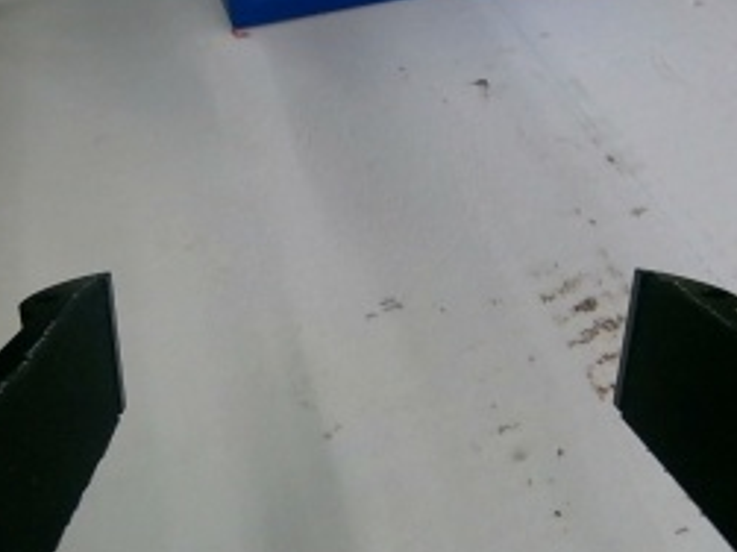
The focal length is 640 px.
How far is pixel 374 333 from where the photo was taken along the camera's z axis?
0.850 feet

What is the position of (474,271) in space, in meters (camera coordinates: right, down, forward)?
(0.044, -0.002, 0.279)

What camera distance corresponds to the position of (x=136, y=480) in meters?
0.219

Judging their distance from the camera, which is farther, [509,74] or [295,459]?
[509,74]

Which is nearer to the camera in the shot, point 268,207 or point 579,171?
point 268,207

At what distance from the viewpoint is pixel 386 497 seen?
0.225 m

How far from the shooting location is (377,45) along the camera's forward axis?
0.353 metres

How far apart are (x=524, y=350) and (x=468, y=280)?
37 mm

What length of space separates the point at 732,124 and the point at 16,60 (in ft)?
1.238

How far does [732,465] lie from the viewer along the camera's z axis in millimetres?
84

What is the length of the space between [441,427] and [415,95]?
6.94 inches

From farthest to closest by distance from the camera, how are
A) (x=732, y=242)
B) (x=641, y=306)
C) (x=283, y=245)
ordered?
1. (x=732, y=242)
2. (x=283, y=245)
3. (x=641, y=306)

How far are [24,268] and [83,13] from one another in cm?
17.8

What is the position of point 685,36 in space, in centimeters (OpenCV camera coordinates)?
(17.7, -13.5, 37.5)

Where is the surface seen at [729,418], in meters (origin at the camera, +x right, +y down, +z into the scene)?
(0.044, 0.018, 0.084)

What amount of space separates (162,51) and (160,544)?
0.255 metres

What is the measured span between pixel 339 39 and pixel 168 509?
0.849 ft

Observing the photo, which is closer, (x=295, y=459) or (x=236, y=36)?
(x=295, y=459)

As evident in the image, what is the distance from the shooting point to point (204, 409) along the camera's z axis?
236mm

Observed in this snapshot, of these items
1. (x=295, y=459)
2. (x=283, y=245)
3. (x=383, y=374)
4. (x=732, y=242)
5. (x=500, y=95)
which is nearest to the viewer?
(x=295, y=459)

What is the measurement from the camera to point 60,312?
0.081 metres

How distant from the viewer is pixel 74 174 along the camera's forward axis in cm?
29.0

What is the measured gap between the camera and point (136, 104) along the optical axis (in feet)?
1.040
